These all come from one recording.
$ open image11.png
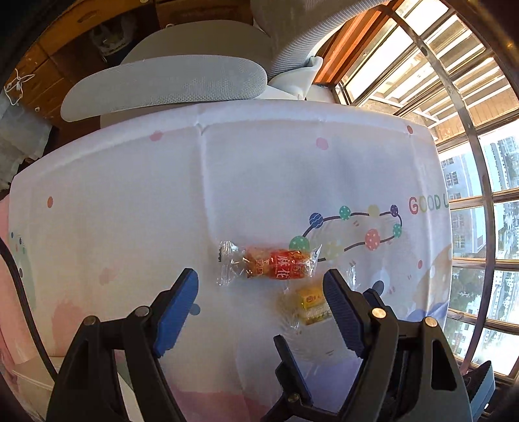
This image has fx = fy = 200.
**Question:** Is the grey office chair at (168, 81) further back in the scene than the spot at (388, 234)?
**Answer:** No

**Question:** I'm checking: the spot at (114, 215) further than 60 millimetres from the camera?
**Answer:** Yes

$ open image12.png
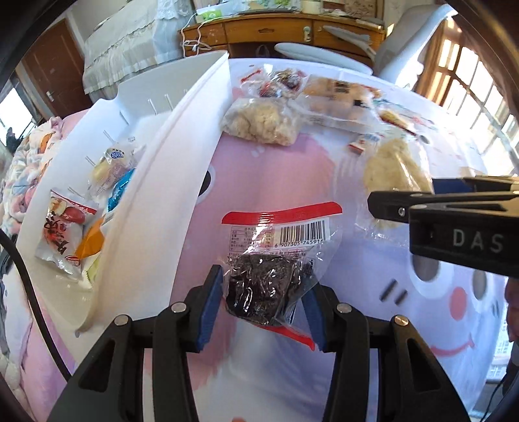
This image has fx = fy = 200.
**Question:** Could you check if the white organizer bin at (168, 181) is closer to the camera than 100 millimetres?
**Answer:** No

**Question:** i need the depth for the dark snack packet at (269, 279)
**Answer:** Estimated at 110 millimetres.

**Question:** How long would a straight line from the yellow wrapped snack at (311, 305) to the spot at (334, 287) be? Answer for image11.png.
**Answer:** 51 millimetres or so.

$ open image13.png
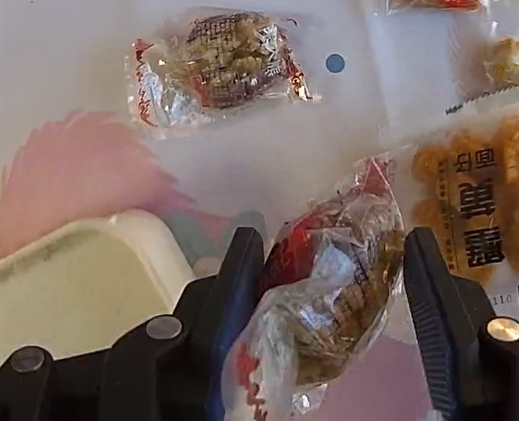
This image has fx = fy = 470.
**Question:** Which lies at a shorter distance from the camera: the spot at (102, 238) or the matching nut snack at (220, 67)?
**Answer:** The matching nut snack at (220, 67).

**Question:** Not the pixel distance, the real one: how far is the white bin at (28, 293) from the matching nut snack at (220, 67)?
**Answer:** The distance is about 181 millimetres.

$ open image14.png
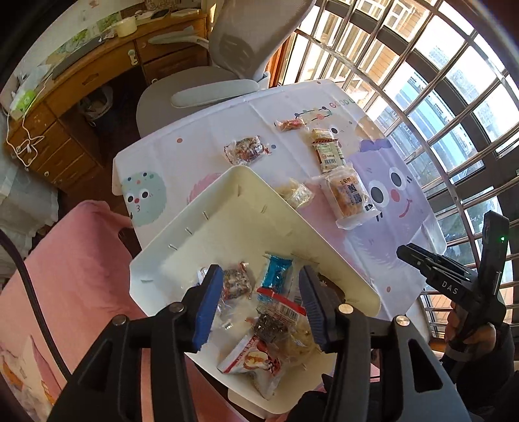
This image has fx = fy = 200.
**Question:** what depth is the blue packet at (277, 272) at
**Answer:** The blue packet at (277, 272) sits about 314 millimetres away.

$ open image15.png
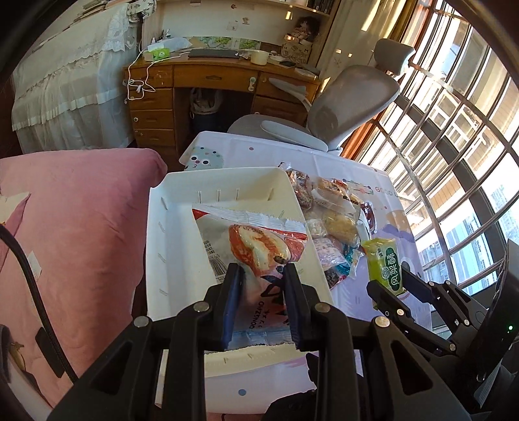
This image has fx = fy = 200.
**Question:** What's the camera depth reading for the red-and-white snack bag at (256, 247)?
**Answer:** That's 116 millimetres.

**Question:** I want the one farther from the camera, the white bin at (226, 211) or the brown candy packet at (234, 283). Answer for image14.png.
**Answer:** The white bin is deeper.

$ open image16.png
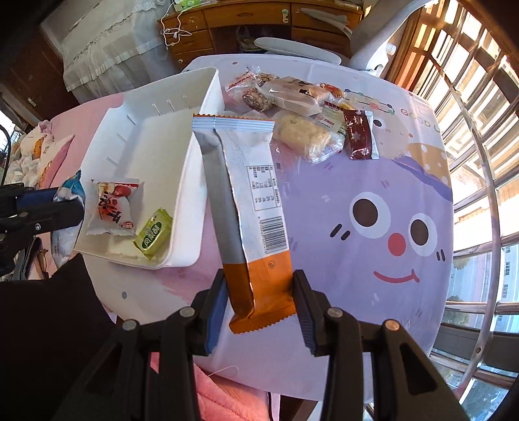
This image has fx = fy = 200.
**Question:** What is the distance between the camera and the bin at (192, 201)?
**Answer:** It's about 218 millimetres away.

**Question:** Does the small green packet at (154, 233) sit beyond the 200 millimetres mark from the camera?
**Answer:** Yes

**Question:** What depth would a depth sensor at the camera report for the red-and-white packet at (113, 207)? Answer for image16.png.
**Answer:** Its depth is about 252 millimetres.

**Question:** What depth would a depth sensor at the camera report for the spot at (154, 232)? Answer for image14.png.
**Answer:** It's roughly 327 millimetres from the lens.

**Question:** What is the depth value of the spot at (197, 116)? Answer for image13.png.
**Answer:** Approximately 247 millimetres.

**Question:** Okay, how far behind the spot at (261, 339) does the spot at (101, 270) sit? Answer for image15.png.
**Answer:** Roughly 287 millimetres farther from the camera.

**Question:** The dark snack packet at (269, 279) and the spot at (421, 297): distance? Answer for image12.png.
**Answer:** About 139 millimetres, straight-line.

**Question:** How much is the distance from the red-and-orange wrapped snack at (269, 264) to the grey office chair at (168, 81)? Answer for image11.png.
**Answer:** About 184 millimetres.

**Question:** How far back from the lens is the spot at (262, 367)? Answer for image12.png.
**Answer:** Roughly 119 millimetres from the viewpoint.

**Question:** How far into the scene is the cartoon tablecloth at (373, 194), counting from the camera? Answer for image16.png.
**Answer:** Maybe 252 millimetres.

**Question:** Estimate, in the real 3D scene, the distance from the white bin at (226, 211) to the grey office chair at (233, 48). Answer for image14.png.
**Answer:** Estimated: 662 millimetres.

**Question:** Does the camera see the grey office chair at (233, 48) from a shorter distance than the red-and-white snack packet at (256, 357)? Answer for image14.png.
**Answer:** No

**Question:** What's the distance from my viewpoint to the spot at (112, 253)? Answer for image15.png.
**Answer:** About 440 millimetres from the camera.

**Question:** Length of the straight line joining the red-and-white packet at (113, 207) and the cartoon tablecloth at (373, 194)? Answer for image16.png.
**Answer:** Straight line: 396 millimetres.

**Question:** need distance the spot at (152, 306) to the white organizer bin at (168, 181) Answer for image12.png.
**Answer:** Straight line: 91 millimetres.

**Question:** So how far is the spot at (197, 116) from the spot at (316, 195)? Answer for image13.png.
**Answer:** Looks like 78 millimetres.

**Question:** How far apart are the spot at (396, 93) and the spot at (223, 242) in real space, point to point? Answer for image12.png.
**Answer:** I'd say 399 millimetres.

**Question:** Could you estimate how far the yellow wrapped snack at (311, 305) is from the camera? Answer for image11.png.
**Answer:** 139 millimetres or so.

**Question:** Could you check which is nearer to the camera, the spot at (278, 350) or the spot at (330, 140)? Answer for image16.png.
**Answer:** The spot at (278, 350) sits closer.

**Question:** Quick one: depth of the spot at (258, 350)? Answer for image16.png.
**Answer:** About 218 millimetres.

